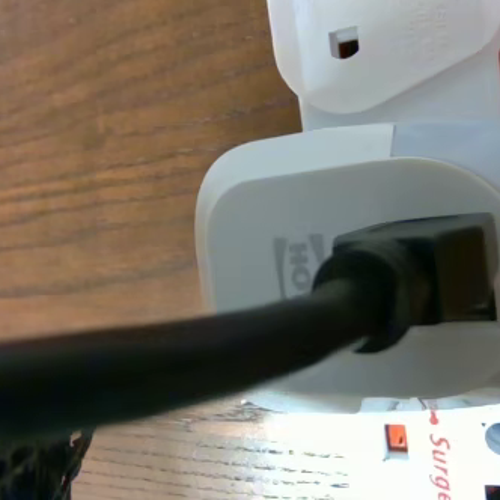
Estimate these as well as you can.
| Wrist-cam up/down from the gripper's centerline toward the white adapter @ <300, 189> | up |
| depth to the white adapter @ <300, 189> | 3 inches |
